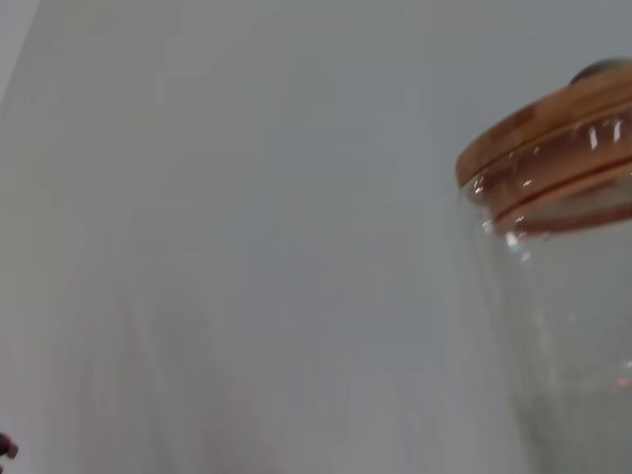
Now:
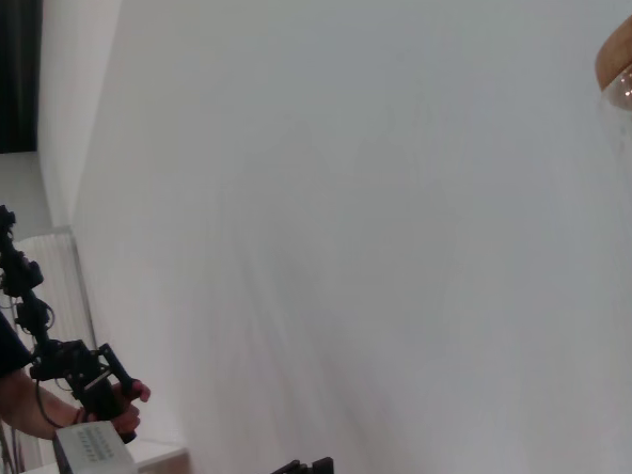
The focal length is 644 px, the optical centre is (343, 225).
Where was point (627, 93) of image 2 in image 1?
[476, 191]
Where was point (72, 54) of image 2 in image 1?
out of view
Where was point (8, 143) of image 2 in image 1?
out of view
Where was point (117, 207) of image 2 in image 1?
out of view
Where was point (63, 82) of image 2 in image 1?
out of view
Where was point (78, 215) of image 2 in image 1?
out of view
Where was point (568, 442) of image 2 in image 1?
out of view
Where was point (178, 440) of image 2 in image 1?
out of view
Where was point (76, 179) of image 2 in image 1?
out of view
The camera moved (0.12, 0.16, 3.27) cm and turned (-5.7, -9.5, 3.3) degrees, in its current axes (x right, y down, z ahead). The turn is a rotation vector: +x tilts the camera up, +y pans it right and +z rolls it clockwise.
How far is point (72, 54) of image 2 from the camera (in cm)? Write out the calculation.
In image 1: out of view, so can't triangulate
Depth by eye ≈ 201.3 cm
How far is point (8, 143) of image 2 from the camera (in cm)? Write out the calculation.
In image 1: out of view, so can't triangulate
Depth by eye ≈ 352.4 cm
